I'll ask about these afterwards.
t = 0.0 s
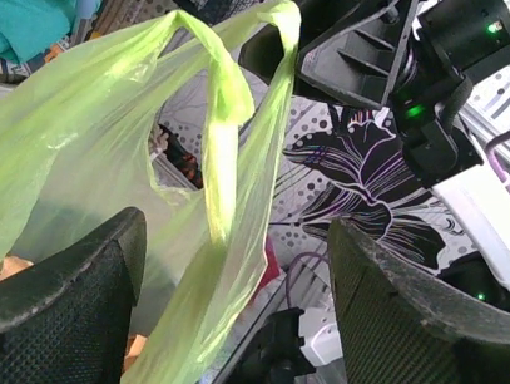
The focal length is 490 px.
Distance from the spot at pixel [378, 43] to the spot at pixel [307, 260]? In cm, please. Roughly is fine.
The actual distance between the spot at pixel [307, 260] and the spot at pixel [378, 43] is close to 77 centimetres.
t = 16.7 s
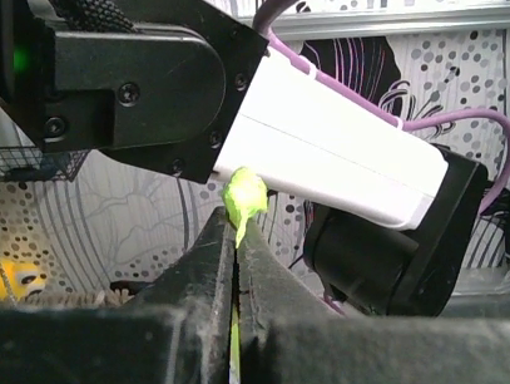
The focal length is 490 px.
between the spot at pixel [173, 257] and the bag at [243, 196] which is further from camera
Of the spot at pixel [173, 257] and the bag at [243, 196], the camera is farther from the spot at pixel [173, 257].
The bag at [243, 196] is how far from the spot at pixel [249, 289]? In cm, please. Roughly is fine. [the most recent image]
The distance of the spot at pixel [249, 289] from the bag at [243, 196] is about 5 centimetres.
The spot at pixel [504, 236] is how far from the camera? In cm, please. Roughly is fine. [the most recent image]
The distance from the camera to the spot at pixel [504, 236] is 85 centimetres.
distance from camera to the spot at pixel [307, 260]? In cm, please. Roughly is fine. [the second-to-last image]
The distance from the camera to the spot at pixel [307, 260] is 103 centimetres.
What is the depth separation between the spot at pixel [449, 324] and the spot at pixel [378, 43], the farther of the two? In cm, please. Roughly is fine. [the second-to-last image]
Along the optical axis, the spot at pixel [378, 43] lies beyond the spot at pixel [449, 324] by 23 centimetres.
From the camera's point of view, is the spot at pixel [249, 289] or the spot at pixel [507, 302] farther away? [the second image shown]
Of the spot at pixel [507, 302] and the spot at pixel [249, 289], the one farther from the camera is the spot at pixel [507, 302].
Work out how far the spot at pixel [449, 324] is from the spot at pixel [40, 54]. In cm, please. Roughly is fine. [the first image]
The direct distance between the spot at pixel [449, 324] and the spot at pixel [40, 54] works out to 67 centimetres.
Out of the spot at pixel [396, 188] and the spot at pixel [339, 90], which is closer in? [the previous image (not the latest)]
Comparing how far the spot at pixel [396, 188] and the spot at pixel [339, 90] are from the camera, the nearer is the spot at pixel [339, 90].
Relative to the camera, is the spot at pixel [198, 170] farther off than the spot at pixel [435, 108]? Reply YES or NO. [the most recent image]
NO
